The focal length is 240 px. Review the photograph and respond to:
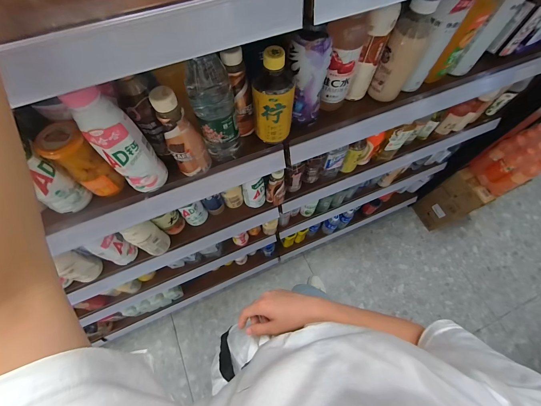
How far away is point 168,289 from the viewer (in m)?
1.132

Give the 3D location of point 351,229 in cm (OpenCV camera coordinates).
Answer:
(51.9, 17.0, 156.0)

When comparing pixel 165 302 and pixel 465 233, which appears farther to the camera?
pixel 465 233

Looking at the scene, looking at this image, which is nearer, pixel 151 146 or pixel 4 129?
pixel 4 129

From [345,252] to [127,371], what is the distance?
1469 millimetres

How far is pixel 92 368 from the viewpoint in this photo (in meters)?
0.163

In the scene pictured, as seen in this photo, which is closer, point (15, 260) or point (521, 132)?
point (15, 260)

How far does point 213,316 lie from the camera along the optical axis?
4.468ft

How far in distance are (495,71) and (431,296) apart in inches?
47.55

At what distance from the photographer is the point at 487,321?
136.3cm

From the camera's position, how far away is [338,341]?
11.61 inches

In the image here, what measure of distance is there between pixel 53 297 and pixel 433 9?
586 mm

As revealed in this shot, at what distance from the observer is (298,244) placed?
136.4cm

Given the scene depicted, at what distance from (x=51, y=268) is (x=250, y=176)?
1.567ft

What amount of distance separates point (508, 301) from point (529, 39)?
147.4 centimetres

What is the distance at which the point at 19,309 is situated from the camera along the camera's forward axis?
14.9cm

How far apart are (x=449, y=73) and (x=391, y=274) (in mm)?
1215

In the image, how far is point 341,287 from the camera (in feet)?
4.700

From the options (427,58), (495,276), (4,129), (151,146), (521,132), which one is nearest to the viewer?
(4,129)

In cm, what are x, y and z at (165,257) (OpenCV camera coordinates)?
(-38.6, 20.1, 89.9)

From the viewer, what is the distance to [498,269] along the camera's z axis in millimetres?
1480

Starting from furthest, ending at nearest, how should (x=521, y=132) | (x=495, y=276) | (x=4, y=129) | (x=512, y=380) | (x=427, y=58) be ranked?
(x=495, y=276)
(x=521, y=132)
(x=427, y=58)
(x=512, y=380)
(x=4, y=129)

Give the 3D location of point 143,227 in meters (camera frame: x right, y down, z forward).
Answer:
(-0.299, 0.058, 0.575)
